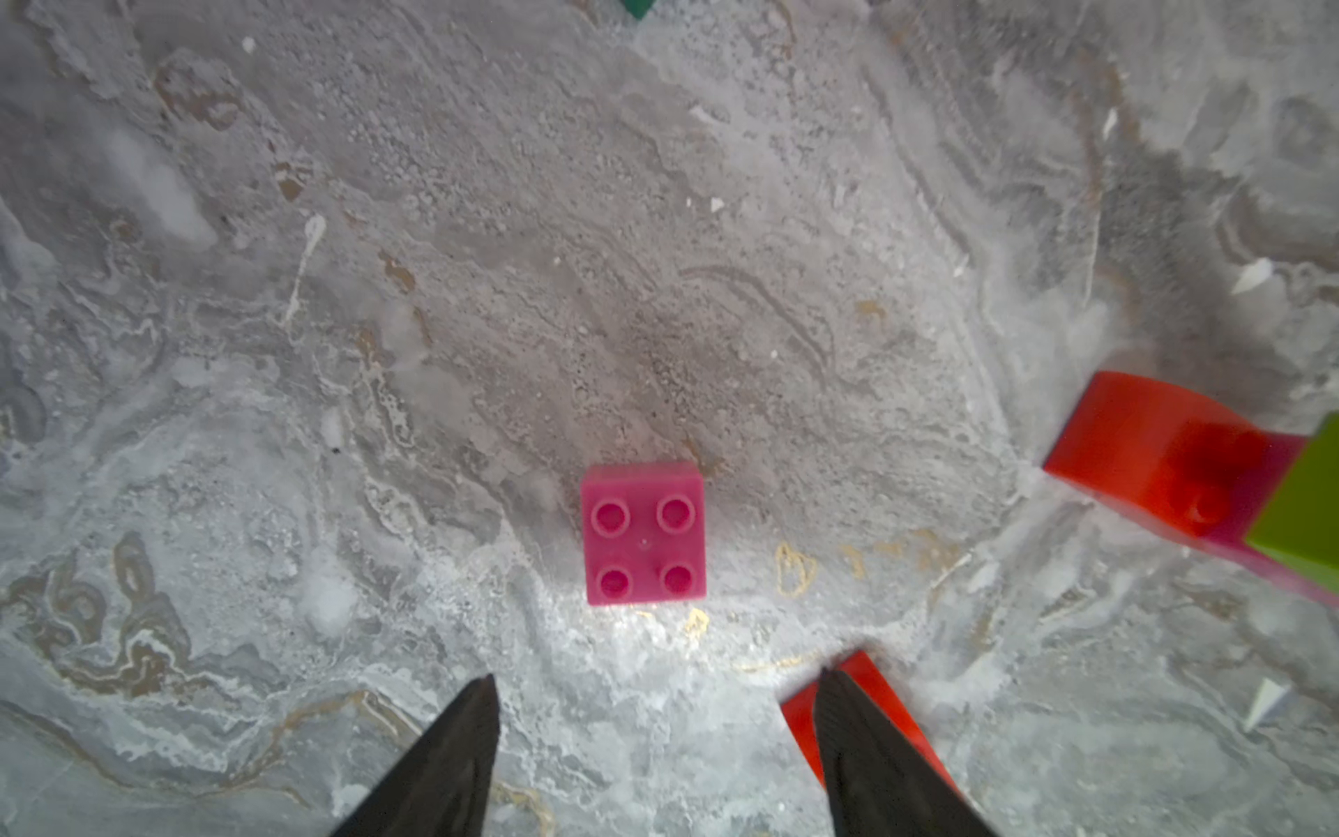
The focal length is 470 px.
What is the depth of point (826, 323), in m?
0.132
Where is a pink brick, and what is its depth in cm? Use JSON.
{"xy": [643, 535], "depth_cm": 11.6}
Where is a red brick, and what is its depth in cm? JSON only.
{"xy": [1152, 458], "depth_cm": 12.4}
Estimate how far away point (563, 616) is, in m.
0.140
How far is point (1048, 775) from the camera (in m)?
0.154
